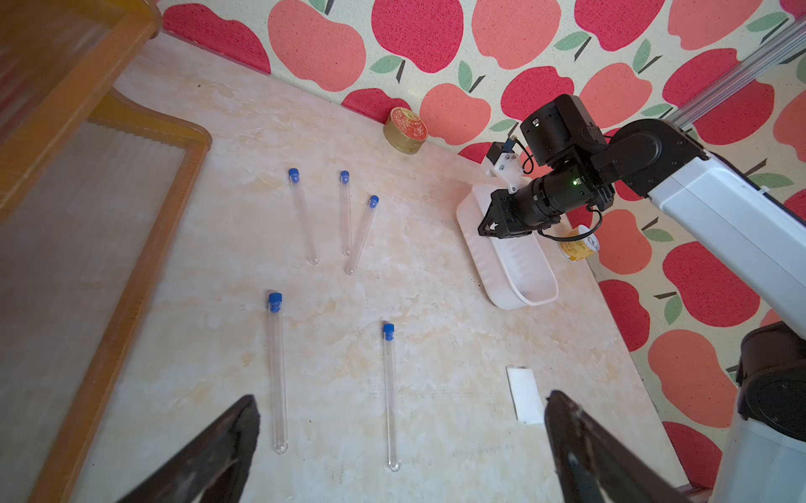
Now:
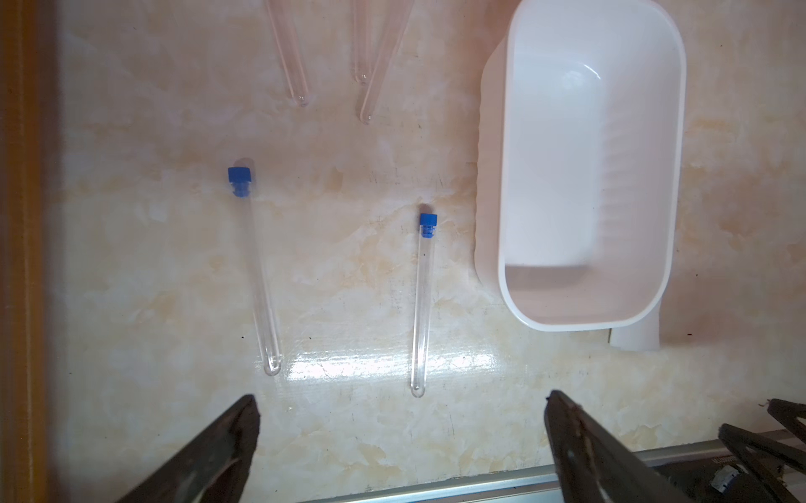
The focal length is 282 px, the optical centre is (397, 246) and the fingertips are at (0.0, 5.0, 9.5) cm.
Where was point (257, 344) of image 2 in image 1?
[270, 427]
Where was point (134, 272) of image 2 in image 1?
[183, 365]
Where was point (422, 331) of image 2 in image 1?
[392, 412]
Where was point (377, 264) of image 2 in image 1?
[358, 360]
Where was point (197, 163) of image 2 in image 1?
[246, 292]
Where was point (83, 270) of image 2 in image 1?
[143, 364]
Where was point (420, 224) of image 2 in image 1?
[384, 331]
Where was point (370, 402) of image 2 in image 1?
[357, 484]
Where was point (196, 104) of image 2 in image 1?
[252, 260]
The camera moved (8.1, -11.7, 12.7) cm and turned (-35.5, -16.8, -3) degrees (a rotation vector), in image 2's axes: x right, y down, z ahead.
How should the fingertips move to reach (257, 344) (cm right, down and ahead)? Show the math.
Match in image 1: (270, 427)
Lens distortion: small
Without the rotation = (270, 427) rotated by (35.5, 16.8, 3) degrees = (370, 223)
Disparity in y = 223 − 344 = -121 px
Pixels from centre = 223 − 246 = -23 px
Depth = (focal length × move down − pixels from centre × move ahead) / disparity = (282 × (-11.7) − (-23) × 12.7) / (-121) = (-3299.4 − (-292.1)) / (-121) = -3007.3 / (-121) = 24.9 cm
Right of the camera ≈ -12.4 cm
Down from the camera ≈ 8.1 cm
From the fingertips = (right, down, depth) − fingertips = (-12.4, 8.1, 24.9) − (0.0, 5.0, 9.5) = (-12.4, 3.1, 15.4) cm
Between the fingers? no
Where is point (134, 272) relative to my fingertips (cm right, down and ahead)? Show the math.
Match in image 1: (183, 365)
Lens distortion: small
Without the rotation = (183, 365) rotated by (35.5, 16.8, 3) degrees = (298, 171)
Disparity in x = 298 − 134 = 164 px
Pixels from centre = 298 − 397 = -99 px
Depth = (focal length × move right − pixels from centre × move ahead) / disparity = (282 × 8.1 − (-99) × 12.7) / 164 = (2284.2 − (-1257.3)) / 164 = 3541.5 / 164 = 21.6 cm
Right of the camera = (x − centre x) × depth / focal length = (134 − 397) × 21.6 / 282 = -20.1 cm
Down from the camera = (y − centre y) × depth / focal length = (272 − 246) × 21.6 / 282 = 2.0 cm
From the fingertips = (right, down, depth) − fingertips = (-20.1, 2.0, 21.6) − (0.0, 5.0, 9.5) = (-20.1, -3.0, 12.1) cm
Between the fingers? no
